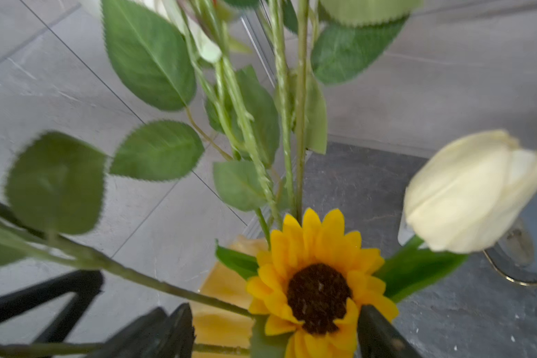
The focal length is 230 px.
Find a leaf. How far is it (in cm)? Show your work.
Position in the image: (156, 141)
Opposite edges: (154, 180), (161, 120)
Size in the image = sqrt((161 - 154)**2 + (180 - 120)**2) = 60 px
Real size ~ 3.3 cm
Depth = focal length * real size / size in the image = 230 * 3.3 / 60 = 12.7 cm
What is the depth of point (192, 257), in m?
0.504
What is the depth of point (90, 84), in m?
0.327
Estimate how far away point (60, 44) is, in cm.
29.7
